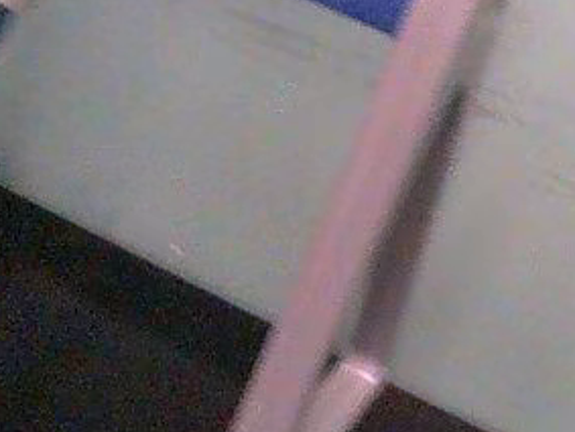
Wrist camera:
So how far is pixel (3, 88) from pixel (385, 274)?
A: 0.275 metres B: 0.140 metres
=> A
Pixel (216, 134) from pixel (569, 234), distance?
A: 0.395 metres B: 0.761 metres C: 0.106 metres D: 0.205 metres
=> D
So which is further, pixel (216, 134) or pixel (385, 274)?
A: pixel (216, 134) B: pixel (385, 274)
=> A
